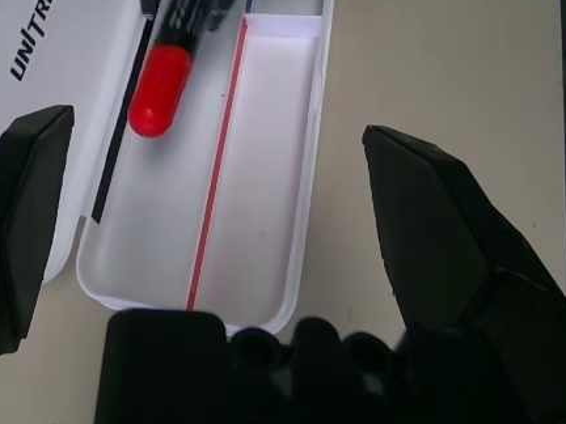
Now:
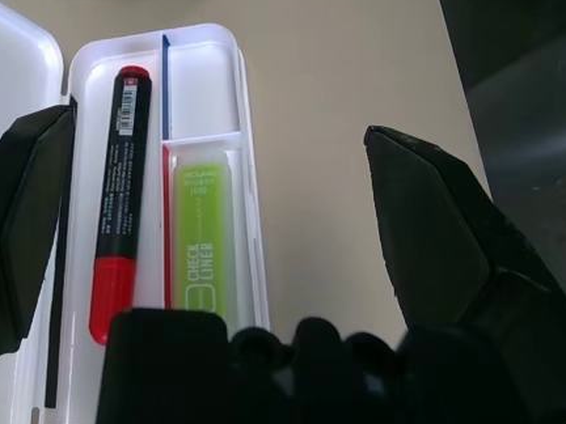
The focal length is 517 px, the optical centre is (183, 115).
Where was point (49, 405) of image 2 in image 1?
[95, 216]
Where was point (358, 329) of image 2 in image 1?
hidden
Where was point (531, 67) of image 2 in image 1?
out of view
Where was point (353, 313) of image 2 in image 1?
hidden
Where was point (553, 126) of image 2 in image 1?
out of view
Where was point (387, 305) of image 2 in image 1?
hidden
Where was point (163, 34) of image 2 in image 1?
out of view
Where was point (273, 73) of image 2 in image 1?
out of view
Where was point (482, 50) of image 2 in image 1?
out of view
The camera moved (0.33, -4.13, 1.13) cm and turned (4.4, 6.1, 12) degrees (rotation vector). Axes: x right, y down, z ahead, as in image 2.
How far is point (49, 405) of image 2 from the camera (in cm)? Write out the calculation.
Match in image 1: (95, 216)
Lens distortion: small
Corrected for the turn = (95, 216) rotated by (-4.4, -6.1, -12) degrees = (64, 283)
Shift in y = 283 − 405 = -122 px
Pixels from centre = 283 − 115 = 168 px
Depth = (focal length × move down − pixels from centre × move ahead) ÷ shift = (517 × (-4.13) − 168 × 1.13) ÷ (-122) = (-2135.21 − 189.84) ÷ (-122) = -2325.05 ÷ (-122) = 19.1 cm
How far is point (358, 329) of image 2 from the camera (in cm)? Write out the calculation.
Match in image 1: hidden, so can't triangulate
Depth ≈ 19.1 cm
